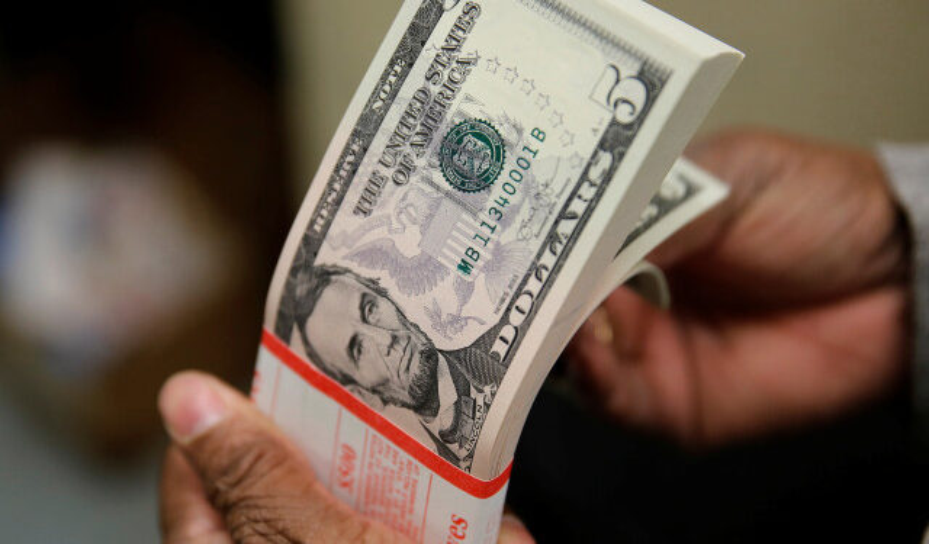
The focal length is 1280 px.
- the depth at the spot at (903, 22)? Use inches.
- I'd estimate 17.5 inches.
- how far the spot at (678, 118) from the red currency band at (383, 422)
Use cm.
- About 9.7 centimeters apart.
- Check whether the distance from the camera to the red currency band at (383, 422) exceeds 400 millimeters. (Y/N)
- N
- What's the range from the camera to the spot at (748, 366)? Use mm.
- 412 millimeters or so.
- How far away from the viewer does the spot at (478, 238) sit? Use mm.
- Its depth is about 281 millimeters.
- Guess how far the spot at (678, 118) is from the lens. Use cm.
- It's about 26.6 centimeters away.
